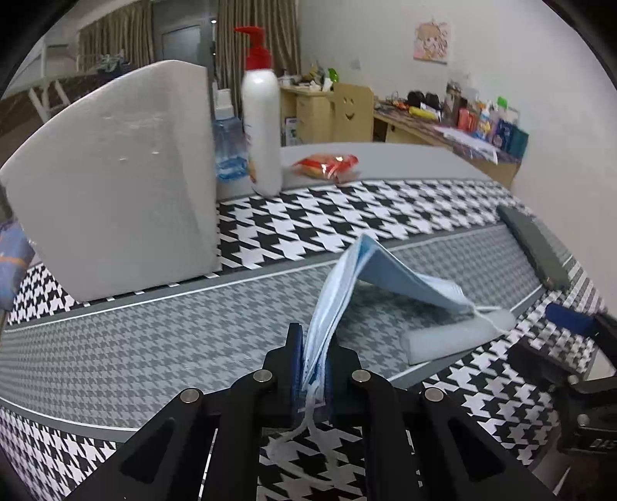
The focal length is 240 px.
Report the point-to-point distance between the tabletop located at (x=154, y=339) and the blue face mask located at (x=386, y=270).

approx. 16.4 cm

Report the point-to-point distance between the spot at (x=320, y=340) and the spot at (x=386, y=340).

approx. 6.6 cm

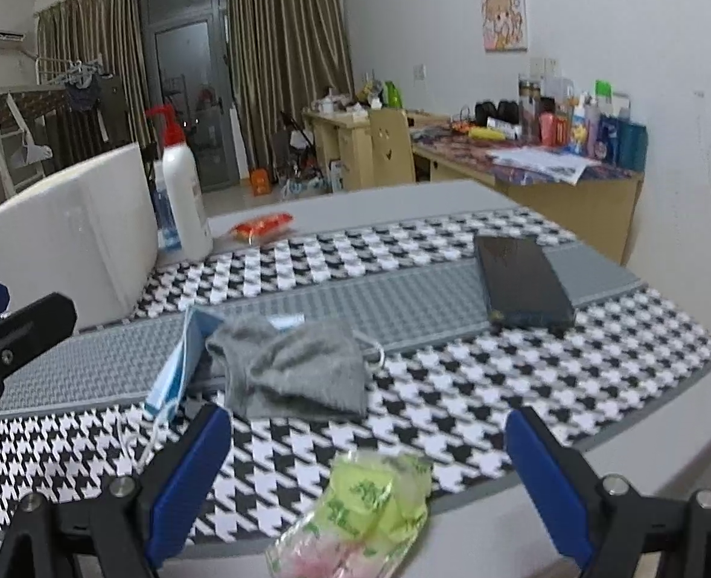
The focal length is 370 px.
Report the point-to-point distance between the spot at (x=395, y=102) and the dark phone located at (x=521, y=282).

approx. 249.6 cm

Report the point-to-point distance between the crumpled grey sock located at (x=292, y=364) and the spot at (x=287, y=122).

approx. 322.3 cm

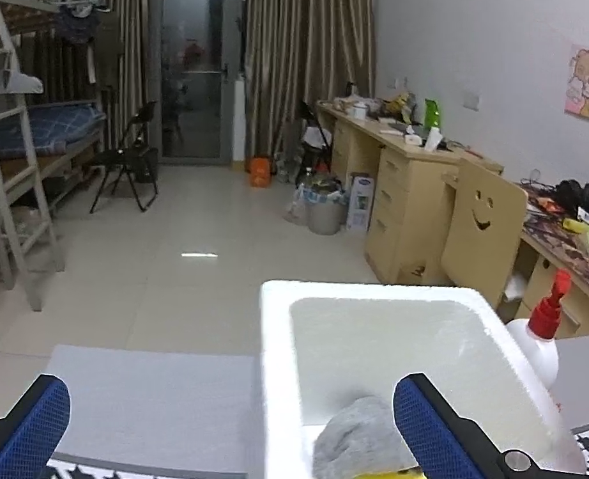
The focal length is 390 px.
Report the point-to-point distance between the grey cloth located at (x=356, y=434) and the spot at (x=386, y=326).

approx. 8.4 cm

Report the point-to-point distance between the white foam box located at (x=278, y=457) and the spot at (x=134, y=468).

approx. 20.6 cm

